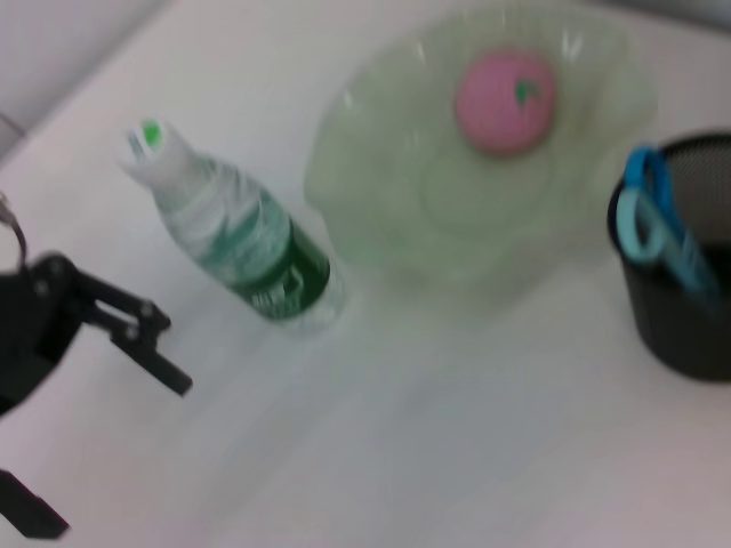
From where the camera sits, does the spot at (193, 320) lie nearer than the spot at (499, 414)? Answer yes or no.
No.
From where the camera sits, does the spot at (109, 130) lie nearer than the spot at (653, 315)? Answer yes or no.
No.
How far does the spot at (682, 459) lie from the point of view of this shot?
Roughly 34 centimeters.
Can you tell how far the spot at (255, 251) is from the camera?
Roughly 39 centimeters.
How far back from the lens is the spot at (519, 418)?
Roughly 38 centimeters.
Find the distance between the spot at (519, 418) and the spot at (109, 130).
Roughly 51 centimeters.
